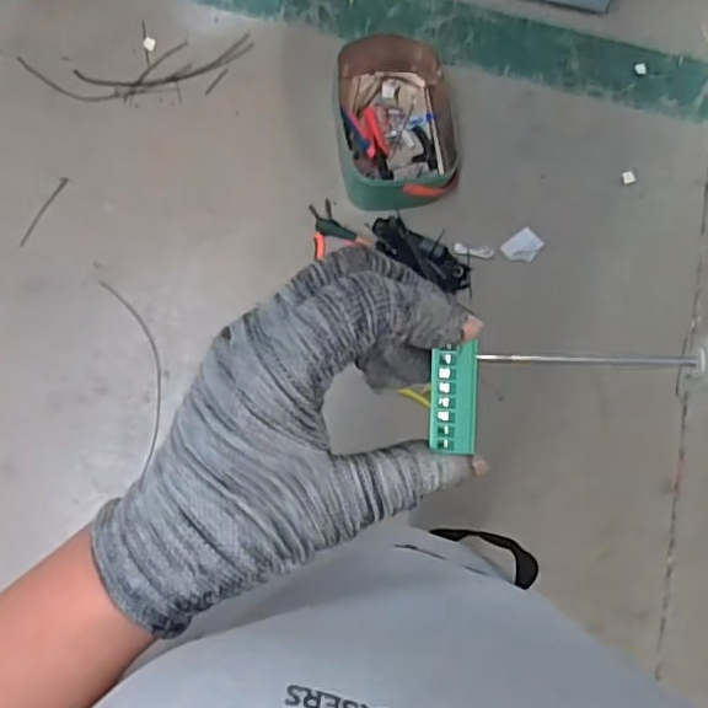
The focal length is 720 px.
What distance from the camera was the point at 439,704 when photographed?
0.670 feet

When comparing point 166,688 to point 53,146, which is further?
point 53,146

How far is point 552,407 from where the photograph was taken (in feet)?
4.543

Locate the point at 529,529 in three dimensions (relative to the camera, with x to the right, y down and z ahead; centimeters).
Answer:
(33.3, 33.3, 137.1)

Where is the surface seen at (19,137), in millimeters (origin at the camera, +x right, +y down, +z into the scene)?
(-644, -417, 1387)

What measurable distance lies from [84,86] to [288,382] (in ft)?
4.600

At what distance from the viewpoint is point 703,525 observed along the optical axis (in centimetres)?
133.2

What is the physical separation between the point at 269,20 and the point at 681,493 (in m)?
1.245

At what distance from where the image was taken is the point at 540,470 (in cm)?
138.4

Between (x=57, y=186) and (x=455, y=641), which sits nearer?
(x=455, y=641)

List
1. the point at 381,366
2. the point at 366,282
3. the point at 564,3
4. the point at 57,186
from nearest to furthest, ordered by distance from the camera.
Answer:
the point at 366,282, the point at 381,366, the point at 57,186, the point at 564,3

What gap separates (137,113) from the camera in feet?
4.624

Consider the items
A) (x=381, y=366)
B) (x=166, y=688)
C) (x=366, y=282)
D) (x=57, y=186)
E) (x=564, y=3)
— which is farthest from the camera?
(x=564, y=3)

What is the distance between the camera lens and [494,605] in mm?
300

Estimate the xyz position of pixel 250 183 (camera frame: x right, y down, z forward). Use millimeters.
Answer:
(-200, -328, 1391)

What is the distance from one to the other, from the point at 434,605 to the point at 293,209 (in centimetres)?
120.0

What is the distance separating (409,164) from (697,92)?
652 mm

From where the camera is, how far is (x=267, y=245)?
1397mm

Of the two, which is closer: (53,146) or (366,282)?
(366,282)

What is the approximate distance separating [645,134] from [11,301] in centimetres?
130.2

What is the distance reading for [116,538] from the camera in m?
0.243

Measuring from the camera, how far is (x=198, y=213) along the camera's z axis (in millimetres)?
1371

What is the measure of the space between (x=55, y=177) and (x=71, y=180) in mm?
32
